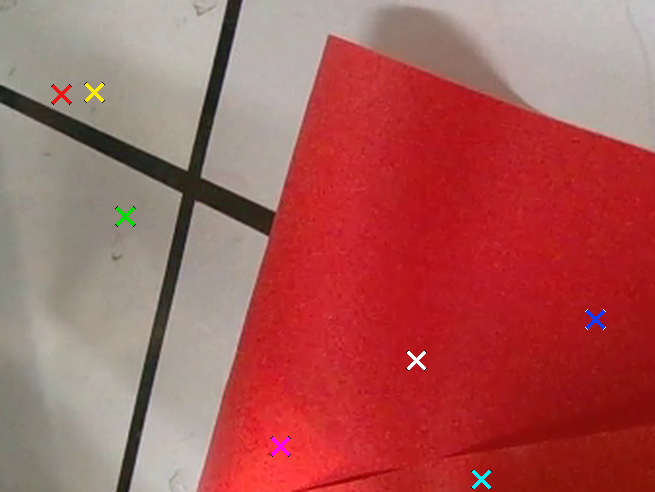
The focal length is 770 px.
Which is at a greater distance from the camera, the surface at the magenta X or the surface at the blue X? The surface at the magenta X.
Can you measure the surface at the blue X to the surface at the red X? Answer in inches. 5.1 inches.
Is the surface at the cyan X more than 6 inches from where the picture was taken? No.
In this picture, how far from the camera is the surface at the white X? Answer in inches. 3.8 inches.
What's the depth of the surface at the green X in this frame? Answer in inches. 6.0 inches.
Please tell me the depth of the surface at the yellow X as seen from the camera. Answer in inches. 6.3 inches.
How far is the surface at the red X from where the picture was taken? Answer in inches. 6.7 inches.
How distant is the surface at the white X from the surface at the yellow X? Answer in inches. 3.8 inches.
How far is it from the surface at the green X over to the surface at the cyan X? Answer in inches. 3.5 inches.
